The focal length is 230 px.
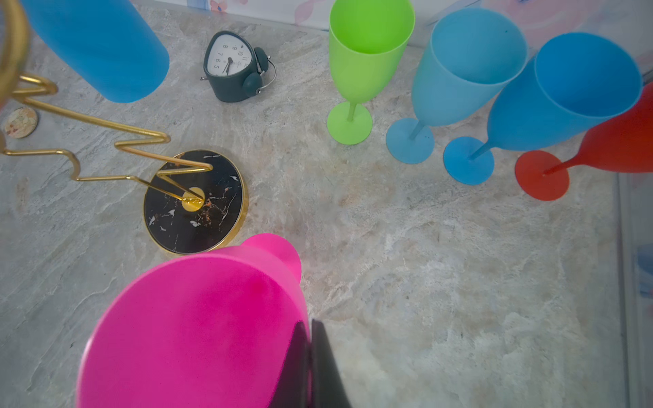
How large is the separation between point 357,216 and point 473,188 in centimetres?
18.2

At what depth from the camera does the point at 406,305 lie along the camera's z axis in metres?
0.312

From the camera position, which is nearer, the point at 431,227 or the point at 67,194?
the point at 431,227

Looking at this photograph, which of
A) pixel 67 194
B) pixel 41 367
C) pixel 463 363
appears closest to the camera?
pixel 463 363

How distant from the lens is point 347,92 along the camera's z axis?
26.7cm

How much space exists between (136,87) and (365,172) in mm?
300

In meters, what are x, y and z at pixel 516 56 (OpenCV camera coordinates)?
(0.191, -0.127, 0.210)

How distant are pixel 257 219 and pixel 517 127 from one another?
327 mm

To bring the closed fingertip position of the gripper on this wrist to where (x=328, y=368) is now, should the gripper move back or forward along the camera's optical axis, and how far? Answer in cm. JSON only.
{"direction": "back", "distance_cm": 2.8}

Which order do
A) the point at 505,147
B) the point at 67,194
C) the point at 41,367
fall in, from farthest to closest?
1. the point at 67,194
2. the point at 41,367
3. the point at 505,147

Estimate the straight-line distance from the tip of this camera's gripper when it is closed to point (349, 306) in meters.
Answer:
0.243

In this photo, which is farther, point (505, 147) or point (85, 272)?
point (85, 272)

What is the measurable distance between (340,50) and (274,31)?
0.291 m

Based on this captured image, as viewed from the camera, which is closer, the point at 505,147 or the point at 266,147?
the point at 505,147

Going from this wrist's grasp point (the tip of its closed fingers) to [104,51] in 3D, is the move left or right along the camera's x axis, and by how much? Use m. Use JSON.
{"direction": "left", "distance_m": 0.177}

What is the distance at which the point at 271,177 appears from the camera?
0.366m

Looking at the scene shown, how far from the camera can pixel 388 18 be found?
0.241m

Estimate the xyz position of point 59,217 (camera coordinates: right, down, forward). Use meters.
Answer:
(-0.402, 0.021, 0.368)

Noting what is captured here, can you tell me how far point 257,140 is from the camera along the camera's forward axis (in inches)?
15.02

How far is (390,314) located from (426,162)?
0.220 m

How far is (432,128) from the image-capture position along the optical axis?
37.1 centimetres

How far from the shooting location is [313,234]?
341mm

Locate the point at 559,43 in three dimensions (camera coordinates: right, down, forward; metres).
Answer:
(0.229, -0.138, 0.209)

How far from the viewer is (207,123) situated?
1.290 feet

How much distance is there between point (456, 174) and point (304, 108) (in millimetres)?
263

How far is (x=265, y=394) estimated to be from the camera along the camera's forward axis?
0.380 feet

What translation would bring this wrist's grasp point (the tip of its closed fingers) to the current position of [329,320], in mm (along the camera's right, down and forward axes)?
(29, 100, 218)
